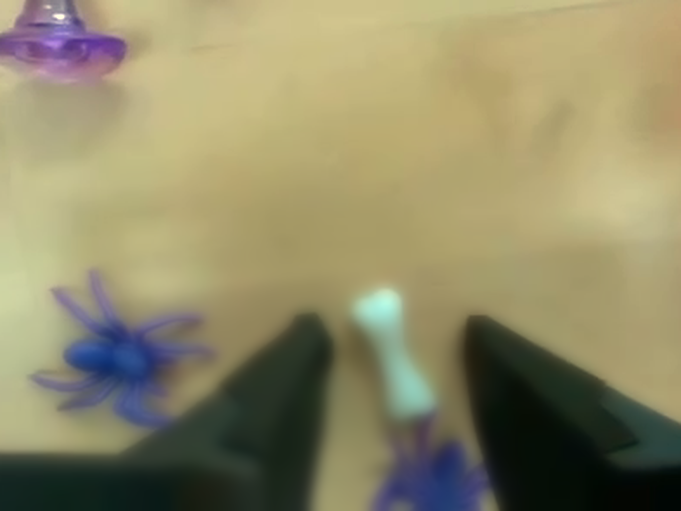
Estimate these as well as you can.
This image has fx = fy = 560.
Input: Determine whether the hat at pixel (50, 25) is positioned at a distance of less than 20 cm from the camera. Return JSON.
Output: {"estimate": true}
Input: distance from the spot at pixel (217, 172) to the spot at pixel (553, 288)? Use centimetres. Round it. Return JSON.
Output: {"estimate_cm": 6}
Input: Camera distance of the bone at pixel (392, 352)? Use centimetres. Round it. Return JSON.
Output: {"estimate_cm": 10}
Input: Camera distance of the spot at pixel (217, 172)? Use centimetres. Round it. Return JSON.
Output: {"estimate_cm": 9}
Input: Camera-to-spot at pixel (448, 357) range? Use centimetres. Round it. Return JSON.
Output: {"estimate_cm": 10}
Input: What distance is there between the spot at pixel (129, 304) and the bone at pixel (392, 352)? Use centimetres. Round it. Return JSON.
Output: {"estimate_cm": 5}
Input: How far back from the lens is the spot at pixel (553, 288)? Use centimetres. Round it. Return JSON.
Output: {"estimate_cm": 10}
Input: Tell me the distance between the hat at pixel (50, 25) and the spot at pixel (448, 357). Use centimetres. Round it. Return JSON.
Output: {"estimate_cm": 8}
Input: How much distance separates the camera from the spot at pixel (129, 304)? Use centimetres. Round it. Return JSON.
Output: {"estimate_cm": 10}
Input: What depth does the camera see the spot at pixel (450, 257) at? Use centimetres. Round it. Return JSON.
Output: {"estimate_cm": 9}
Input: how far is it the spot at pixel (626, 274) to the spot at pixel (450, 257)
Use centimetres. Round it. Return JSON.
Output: {"estimate_cm": 3}
